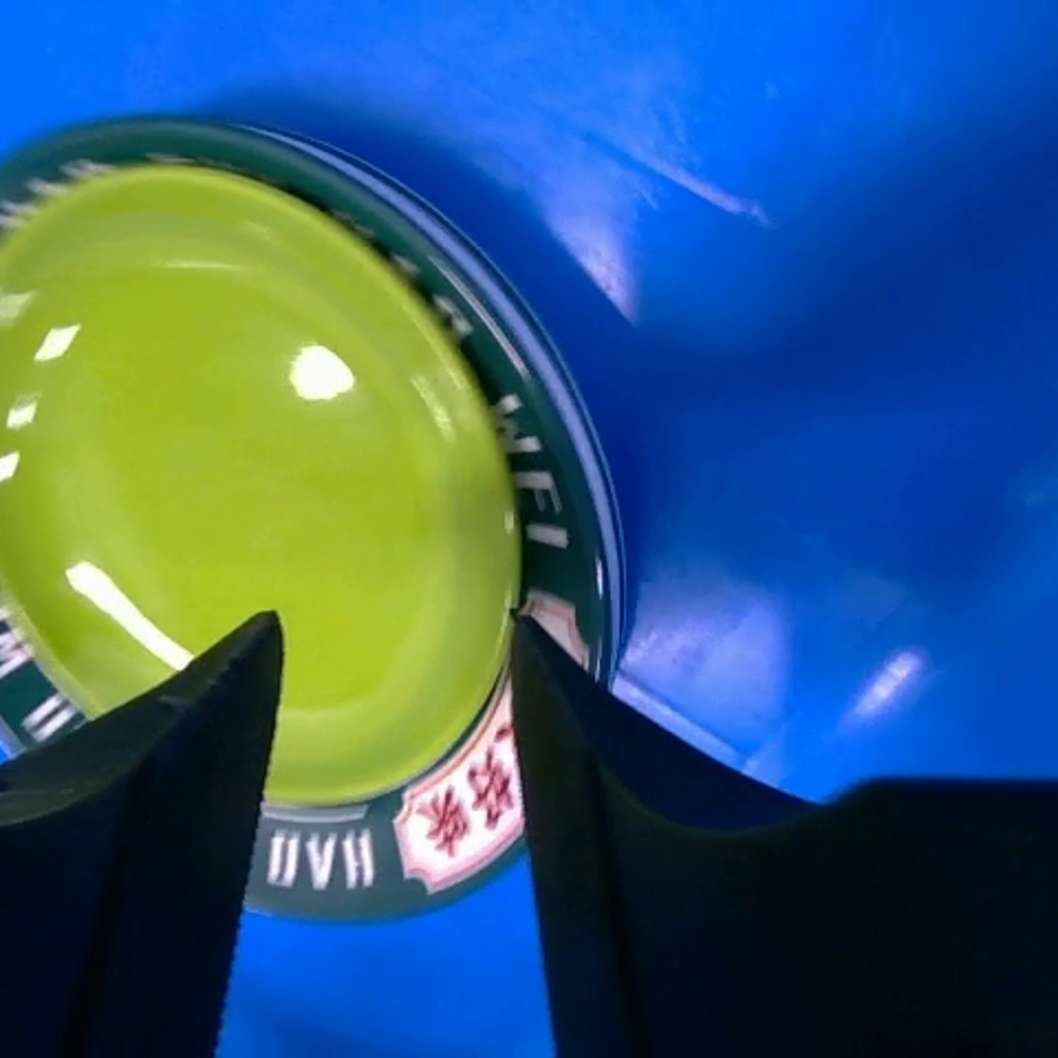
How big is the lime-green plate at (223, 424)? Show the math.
Physical span: about 14.9 cm
Edge pixels: (61, 194), (411, 776)
Span in the image = sqrt((411 - 61)^2 + (776 - 194)^2) = 679 px
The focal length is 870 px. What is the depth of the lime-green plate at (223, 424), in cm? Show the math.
Depth = focal length * physical span / span in the image = 870 * 14.9 / 679 = 19.1 cm
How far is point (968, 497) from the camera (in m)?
0.161
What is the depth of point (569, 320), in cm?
18.2
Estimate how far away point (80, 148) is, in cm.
17.1
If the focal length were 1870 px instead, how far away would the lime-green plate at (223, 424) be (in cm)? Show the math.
Depth = focal length * physical span / span in the image = 1870 * 14.9 / 679 = 41.0 cm
